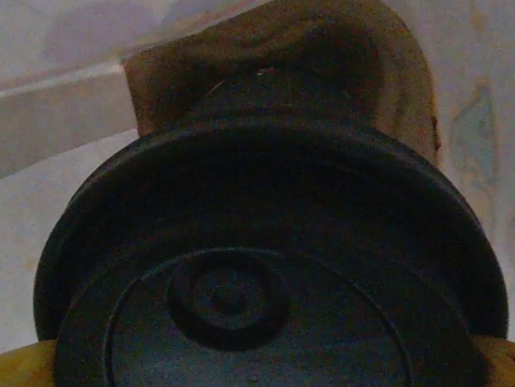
Relative to the gripper's current aim, how far over and up or down is the takeout coffee near (273, 244)? Answer in m. Round it. Leave out the unit. Use signs: + is right and up.

0.00, 0.04

Looking at this photo, what's the depth of the takeout coffee near (273, 244)? Answer in m. Round it. Leave out the unit.

0.07

